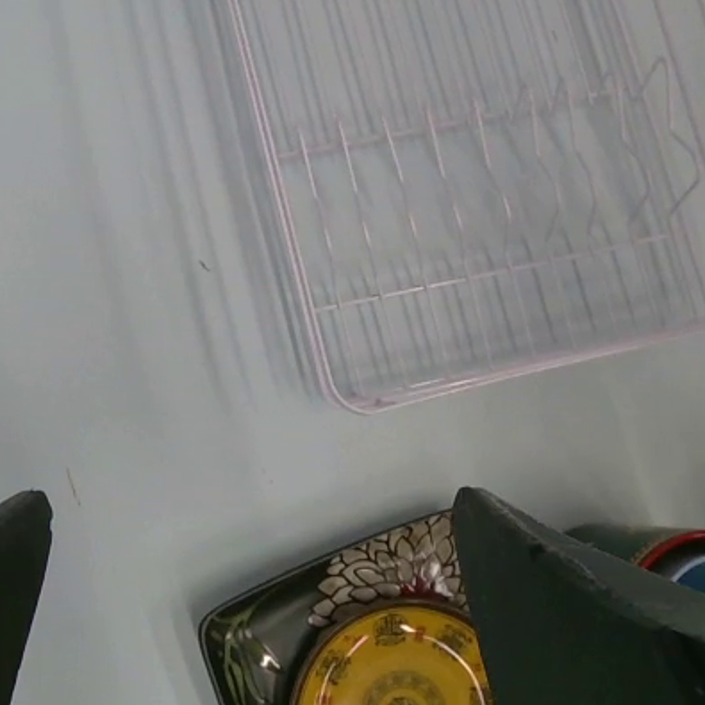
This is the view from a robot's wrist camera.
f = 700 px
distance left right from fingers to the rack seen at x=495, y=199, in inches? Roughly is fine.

Right: 7 in

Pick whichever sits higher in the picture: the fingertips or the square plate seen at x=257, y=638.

The fingertips

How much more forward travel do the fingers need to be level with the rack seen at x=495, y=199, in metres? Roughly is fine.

0.35 m

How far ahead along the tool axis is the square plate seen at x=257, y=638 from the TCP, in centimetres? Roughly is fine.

9 cm

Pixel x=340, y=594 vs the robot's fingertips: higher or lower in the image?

Lower

